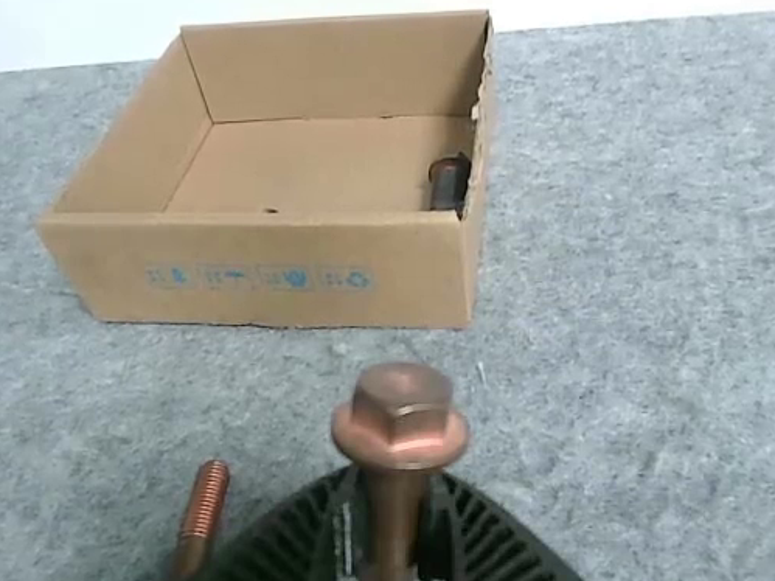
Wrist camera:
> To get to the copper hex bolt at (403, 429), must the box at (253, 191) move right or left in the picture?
Right
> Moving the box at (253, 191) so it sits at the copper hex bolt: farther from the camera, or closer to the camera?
Closer
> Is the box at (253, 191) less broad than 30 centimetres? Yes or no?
Yes
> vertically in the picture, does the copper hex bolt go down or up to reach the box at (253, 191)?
Up
